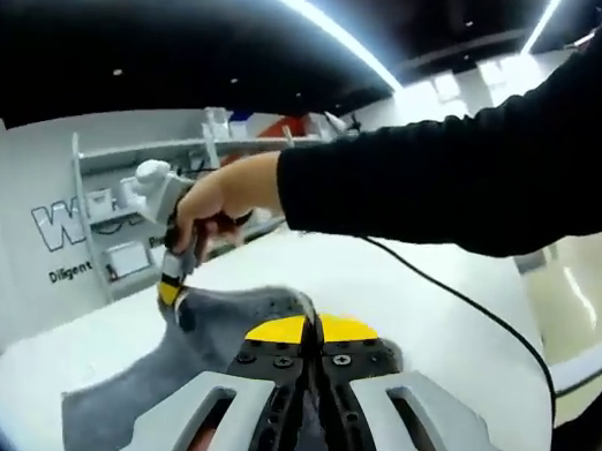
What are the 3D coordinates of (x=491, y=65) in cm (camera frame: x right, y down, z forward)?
(409.7, -331.8, 312.2)

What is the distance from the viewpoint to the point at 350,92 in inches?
180.32

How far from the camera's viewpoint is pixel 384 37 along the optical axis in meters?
2.821

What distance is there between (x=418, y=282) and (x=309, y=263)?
33.2 centimetres

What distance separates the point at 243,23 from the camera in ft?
6.367

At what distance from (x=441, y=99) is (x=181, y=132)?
5.094 m

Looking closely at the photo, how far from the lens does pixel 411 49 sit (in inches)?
126.04

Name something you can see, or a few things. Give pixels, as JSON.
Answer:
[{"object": "grey towel", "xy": [165, 375]}]

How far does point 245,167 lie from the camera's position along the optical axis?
25.0 centimetres

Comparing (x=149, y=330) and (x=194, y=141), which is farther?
(x=194, y=141)

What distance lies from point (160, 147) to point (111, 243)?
114.8 centimetres

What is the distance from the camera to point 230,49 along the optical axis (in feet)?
7.537

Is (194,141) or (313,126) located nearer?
(194,141)

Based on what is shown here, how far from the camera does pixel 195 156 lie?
9.578 feet

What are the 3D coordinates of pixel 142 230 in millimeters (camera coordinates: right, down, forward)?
(-1766, 87, 2310)

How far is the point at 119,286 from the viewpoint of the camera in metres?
1.597

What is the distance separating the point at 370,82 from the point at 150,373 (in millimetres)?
5390

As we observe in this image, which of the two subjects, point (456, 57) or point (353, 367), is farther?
point (456, 57)
